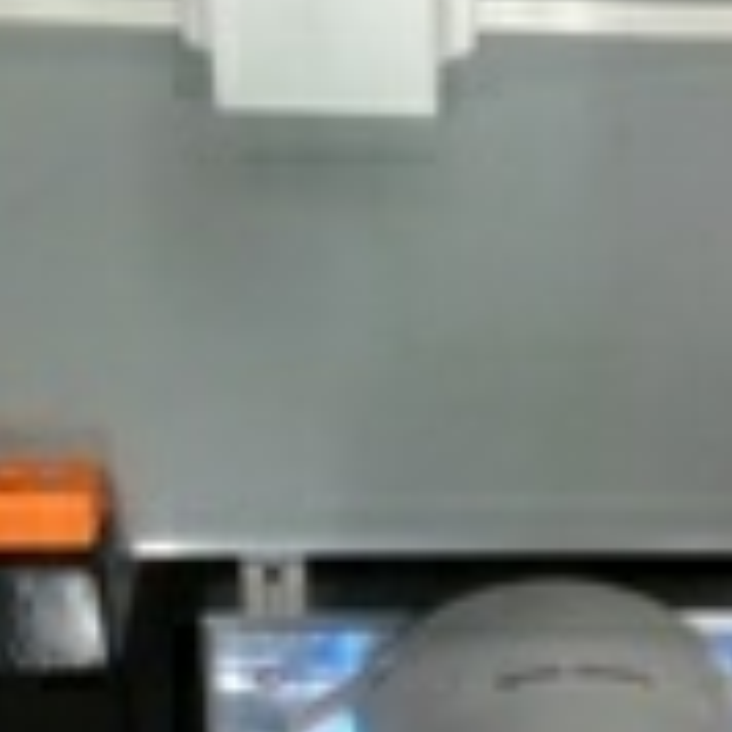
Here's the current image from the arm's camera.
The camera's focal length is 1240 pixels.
Is the point at (x=456, y=596) farther from the camera than the point at (x=662, y=37), or is it the other way around?
That's the point at (x=456, y=596).

How far is the point at (x=662, y=37) located from the point at (x=86, y=333)?
Approximately 142 mm.

Looking at this photo, is the point at (x=86, y=333) or the point at (x=588, y=571) farther from where the picture was taken?
It would be the point at (x=588, y=571).

the depth at the point at (x=20, y=357)?
About 291 mm from the camera.

